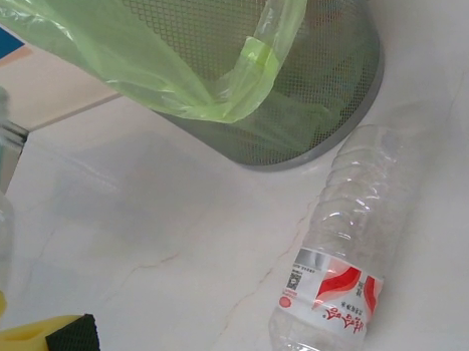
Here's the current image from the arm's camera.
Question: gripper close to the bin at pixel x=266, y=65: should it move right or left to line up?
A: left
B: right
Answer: A

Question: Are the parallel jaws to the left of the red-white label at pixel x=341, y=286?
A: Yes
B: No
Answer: A

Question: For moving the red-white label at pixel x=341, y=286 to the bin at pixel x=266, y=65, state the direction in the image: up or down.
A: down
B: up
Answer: B

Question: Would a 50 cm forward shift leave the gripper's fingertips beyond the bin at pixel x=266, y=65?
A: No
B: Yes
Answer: B

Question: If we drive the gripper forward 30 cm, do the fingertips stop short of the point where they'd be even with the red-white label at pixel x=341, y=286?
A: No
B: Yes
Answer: A

